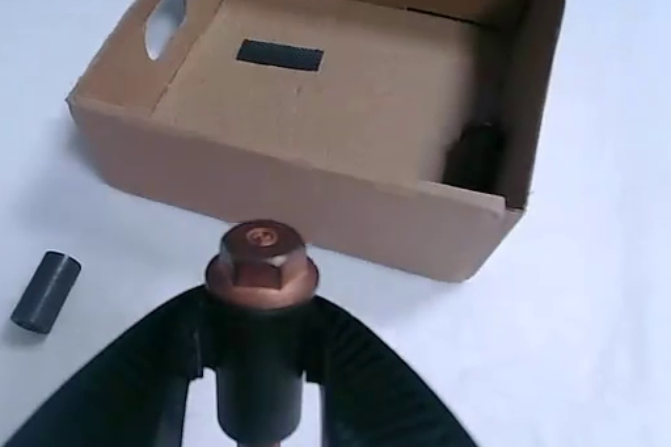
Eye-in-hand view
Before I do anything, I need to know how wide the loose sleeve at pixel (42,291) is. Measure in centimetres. about 1.7 cm
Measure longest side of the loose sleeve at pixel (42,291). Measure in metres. about 0.036 m
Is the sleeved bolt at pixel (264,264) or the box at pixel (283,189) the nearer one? the sleeved bolt
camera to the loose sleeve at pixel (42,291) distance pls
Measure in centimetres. about 25.9 cm
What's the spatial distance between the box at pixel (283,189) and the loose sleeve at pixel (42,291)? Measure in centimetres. about 11.5 cm
